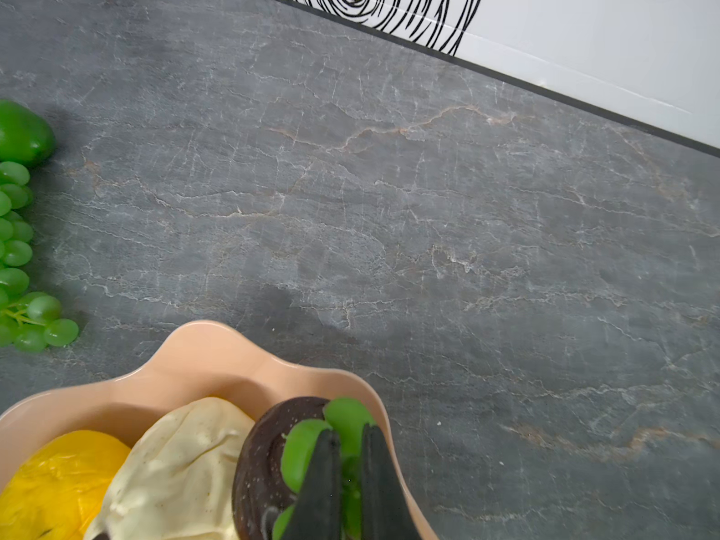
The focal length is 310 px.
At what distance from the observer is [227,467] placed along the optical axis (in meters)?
0.14

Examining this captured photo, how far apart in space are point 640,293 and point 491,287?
0.13m

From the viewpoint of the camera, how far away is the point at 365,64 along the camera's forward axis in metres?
0.35

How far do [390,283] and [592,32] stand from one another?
332mm

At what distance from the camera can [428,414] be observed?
0.22 metres

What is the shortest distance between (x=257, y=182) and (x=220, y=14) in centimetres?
24.0

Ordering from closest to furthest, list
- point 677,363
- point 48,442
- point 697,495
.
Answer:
point 48,442 < point 697,495 < point 677,363

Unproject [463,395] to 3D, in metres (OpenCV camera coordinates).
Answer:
(0.075, 0.087, 0.228)

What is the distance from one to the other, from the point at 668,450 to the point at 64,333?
17.20 inches

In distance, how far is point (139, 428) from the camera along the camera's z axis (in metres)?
0.18

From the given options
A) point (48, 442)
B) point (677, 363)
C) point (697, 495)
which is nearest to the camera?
point (48, 442)

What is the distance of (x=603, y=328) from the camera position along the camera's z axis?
0.839 ft

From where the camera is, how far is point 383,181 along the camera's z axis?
291 mm

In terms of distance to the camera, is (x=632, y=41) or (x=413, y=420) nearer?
(x=413, y=420)

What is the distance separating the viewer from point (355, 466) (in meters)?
0.09

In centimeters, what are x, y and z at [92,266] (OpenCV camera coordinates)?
(-21.9, -0.3, 24.1)

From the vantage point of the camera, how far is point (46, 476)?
0.427 ft

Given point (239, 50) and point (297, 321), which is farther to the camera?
point (239, 50)

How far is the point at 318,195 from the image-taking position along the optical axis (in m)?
0.28

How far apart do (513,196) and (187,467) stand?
0.31 metres

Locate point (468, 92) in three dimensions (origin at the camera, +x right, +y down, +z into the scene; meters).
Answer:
(0.119, -0.184, 0.342)

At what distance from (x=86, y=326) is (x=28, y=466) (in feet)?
0.38
